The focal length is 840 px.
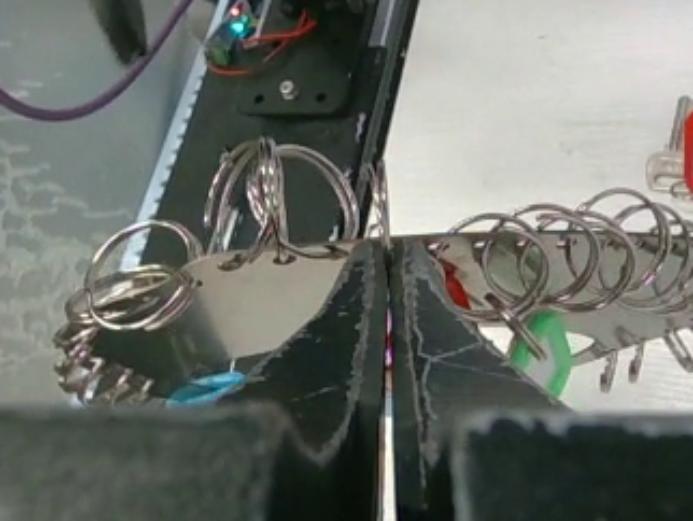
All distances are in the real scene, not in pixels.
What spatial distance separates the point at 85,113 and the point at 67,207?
0.226 feet

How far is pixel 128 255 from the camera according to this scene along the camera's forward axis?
0.48m

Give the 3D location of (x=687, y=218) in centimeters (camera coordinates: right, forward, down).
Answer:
(15.5, 37.4, -1.9)

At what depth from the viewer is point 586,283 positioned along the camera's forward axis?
0.17 m

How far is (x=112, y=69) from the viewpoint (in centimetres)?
55.6

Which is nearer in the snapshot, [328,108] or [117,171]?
[328,108]

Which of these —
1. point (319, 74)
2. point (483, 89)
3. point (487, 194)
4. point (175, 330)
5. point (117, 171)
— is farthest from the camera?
point (117, 171)

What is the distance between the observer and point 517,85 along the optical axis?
1.430ft

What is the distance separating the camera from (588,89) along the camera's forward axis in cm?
41.9

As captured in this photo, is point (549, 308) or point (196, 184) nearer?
point (549, 308)

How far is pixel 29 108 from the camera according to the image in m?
0.56

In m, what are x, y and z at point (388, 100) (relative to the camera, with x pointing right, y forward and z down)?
(0.024, 0.467, -0.091)

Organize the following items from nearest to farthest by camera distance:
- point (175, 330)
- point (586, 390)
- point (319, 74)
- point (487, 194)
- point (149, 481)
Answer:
point (149, 481), point (175, 330), point (586, 390), point (487, 194), point (319, 74)

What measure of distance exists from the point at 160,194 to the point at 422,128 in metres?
0.16

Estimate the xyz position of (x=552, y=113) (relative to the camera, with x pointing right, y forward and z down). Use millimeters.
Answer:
(106, 421, -76)

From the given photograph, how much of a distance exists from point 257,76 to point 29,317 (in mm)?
188

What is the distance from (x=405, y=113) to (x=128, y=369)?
30.7 centimetres

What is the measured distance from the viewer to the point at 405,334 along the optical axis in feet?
0.33

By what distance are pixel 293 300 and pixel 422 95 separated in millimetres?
309

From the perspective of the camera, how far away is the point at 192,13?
551 mm

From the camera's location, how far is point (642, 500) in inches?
1.31

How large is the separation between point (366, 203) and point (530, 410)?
368 millimetres
